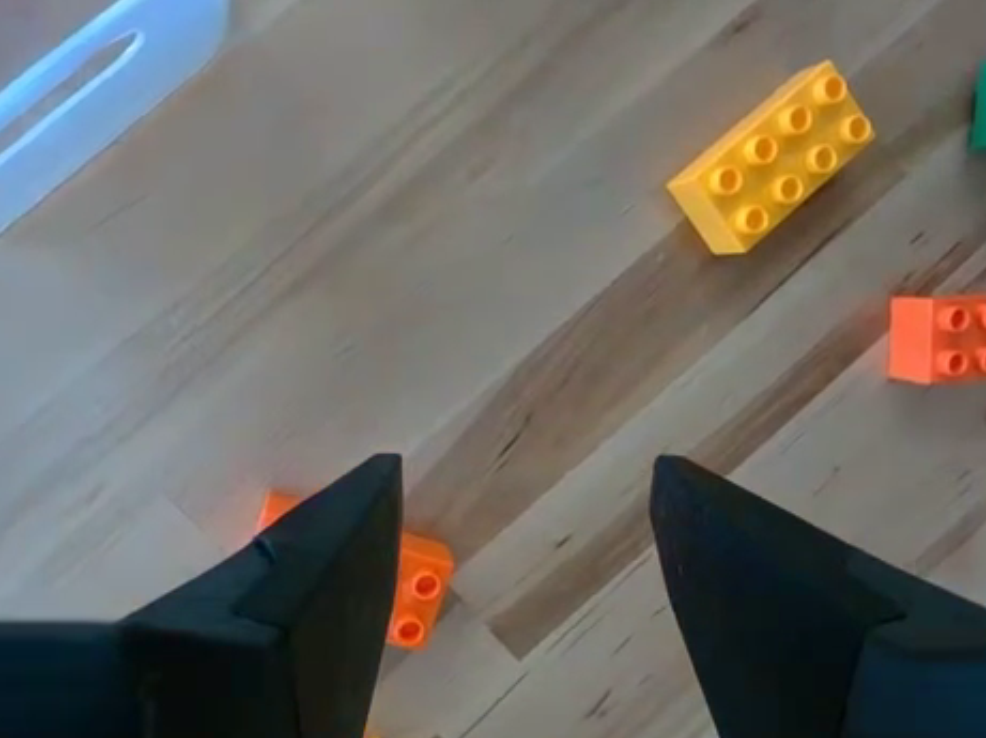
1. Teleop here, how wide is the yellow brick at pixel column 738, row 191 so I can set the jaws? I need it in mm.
Around 32 millimetres.
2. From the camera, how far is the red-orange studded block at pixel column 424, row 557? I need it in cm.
Around 22.3 centimetres.
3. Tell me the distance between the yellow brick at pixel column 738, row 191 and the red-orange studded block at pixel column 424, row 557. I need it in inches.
Around 6.2 inches.
